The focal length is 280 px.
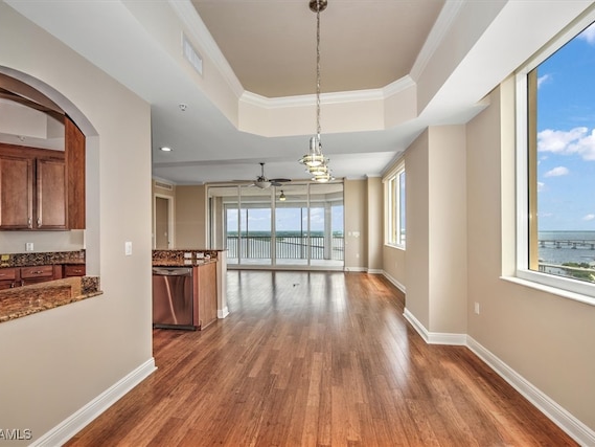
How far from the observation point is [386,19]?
227 centimetres

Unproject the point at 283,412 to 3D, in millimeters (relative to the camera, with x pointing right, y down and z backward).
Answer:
(-101, 1384, -2055)

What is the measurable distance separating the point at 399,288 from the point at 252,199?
17.2ft

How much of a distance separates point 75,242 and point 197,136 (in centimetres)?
196

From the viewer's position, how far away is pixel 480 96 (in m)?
2.60

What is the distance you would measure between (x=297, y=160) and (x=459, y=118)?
3147mm

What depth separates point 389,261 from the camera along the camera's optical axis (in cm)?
716

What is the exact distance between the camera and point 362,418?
2.00 metres

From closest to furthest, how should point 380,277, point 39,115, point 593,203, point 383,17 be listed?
point 593,203 < point 383,17 < point 39,115 < point 380,277

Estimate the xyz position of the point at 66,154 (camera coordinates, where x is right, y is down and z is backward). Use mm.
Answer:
(-1698, -506, -2041)

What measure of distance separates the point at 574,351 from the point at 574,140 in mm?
1429

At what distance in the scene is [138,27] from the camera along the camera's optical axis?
5.46 feet

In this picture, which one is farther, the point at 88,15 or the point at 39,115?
the point at 39,115

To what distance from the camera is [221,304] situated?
14.2 ft

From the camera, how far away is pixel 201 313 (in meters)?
3.80

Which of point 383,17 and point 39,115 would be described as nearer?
point 383,17

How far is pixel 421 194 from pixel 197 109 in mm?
2852

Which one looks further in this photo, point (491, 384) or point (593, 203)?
point (491, 384)

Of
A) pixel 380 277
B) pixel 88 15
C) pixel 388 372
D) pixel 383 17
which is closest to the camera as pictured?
pixel 88 15

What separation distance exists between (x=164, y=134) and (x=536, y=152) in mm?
3942

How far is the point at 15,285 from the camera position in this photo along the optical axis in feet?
12.9

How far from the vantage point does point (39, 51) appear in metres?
1.68

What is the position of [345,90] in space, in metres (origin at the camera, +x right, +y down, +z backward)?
(0.57, -1.57, -3.34)
